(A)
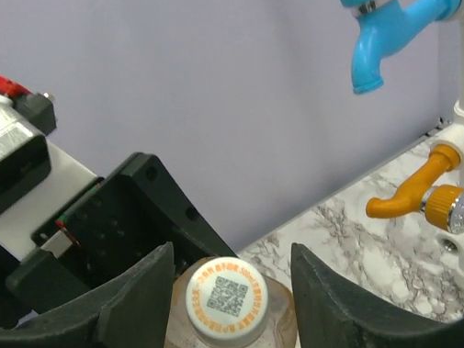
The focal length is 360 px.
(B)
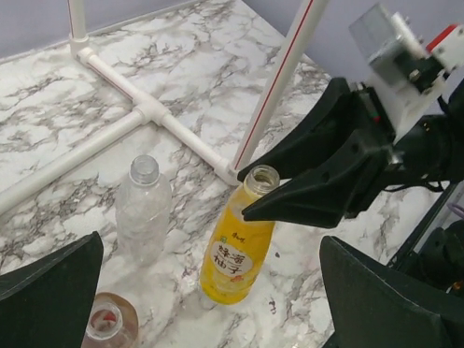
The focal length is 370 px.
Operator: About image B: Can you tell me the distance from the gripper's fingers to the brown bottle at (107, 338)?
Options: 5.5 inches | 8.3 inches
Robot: 8.3 inches
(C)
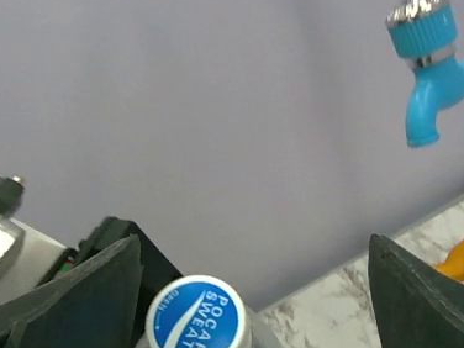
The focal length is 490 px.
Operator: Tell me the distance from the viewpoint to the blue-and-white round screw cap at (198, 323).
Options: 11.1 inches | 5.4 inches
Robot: 5.4 inches
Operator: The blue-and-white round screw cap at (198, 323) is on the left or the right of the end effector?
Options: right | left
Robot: left
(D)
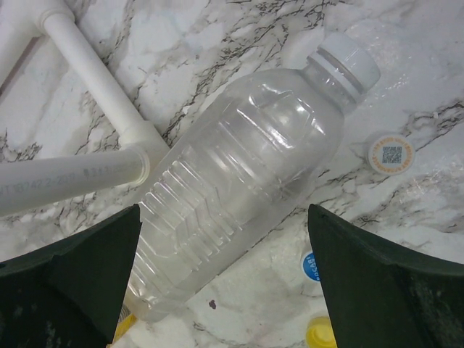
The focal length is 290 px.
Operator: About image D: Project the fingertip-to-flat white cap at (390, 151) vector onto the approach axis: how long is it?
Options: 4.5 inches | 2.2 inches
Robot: 2.2 inches
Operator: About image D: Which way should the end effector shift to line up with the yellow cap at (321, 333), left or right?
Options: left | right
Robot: right
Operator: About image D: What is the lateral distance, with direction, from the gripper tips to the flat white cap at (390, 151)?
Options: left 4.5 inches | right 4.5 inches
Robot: right 4.5 inches
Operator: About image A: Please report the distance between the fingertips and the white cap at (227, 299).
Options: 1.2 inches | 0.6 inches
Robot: 1.2 inches
